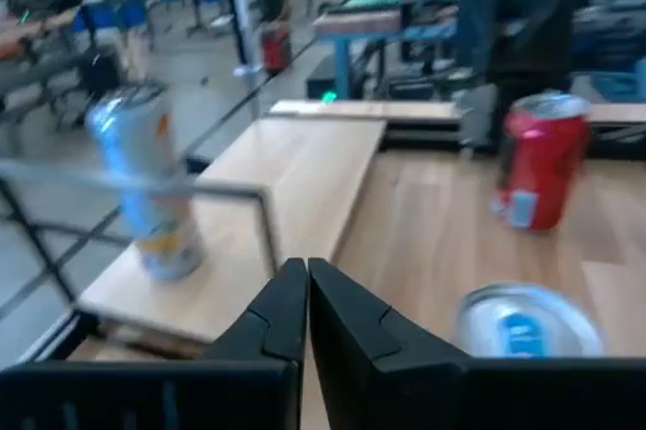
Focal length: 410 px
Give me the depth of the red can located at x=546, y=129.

34 cm.

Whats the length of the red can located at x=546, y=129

13 cm.

